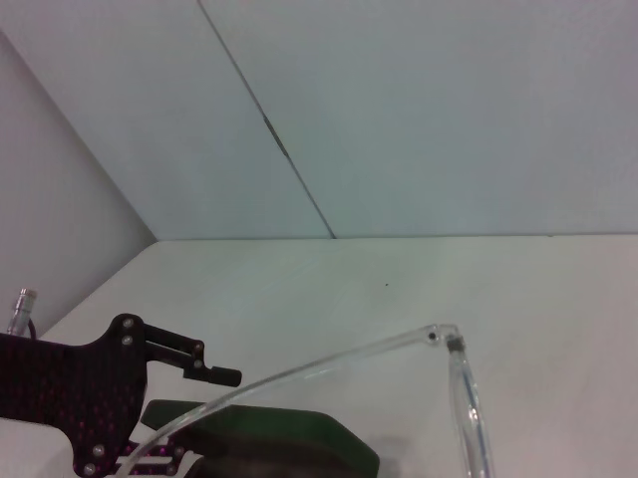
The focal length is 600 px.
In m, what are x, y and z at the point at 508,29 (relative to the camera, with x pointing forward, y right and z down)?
(0.411, 0.124, -0.143)

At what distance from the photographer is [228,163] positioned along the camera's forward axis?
0.688 meters

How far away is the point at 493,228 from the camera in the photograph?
54.2 centimetres

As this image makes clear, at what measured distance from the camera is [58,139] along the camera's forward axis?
0.824 metres

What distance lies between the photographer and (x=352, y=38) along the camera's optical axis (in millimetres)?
479

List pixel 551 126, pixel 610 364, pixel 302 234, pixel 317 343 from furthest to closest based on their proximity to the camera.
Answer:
pixel 302 234 → pixel 317 343 → pixel 551 126 → pixel 610 364

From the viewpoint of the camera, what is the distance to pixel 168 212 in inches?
33.02

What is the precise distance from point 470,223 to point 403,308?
10.5 cm

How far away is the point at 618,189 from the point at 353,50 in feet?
0.750

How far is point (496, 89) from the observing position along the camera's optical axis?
445 millimetres

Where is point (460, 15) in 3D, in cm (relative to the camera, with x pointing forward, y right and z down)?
(42.2, 9.3, -15.6)

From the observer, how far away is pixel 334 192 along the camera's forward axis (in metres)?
0.622

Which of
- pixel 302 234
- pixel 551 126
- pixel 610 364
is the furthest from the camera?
pixel 302 234

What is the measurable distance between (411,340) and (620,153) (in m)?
0.204

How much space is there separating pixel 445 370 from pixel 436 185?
181mm

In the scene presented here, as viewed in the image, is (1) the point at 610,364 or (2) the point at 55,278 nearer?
(1) the point at 610,364

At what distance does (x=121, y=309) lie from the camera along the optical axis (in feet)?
2.573

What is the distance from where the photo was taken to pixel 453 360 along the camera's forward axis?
17.12 inches

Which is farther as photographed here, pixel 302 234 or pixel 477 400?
pixel 302 234

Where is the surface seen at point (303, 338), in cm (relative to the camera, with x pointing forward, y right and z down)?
(54.5, -2.0, 8.8)

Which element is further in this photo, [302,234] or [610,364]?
[302,234]

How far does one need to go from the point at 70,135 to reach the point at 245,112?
0.352 metres

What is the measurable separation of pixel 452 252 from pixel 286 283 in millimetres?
186
